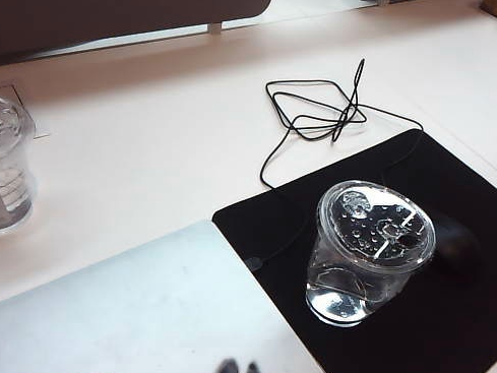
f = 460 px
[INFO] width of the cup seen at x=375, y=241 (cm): 8.8
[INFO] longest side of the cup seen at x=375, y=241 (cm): 12.6
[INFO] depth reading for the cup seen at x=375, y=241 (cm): 35.8
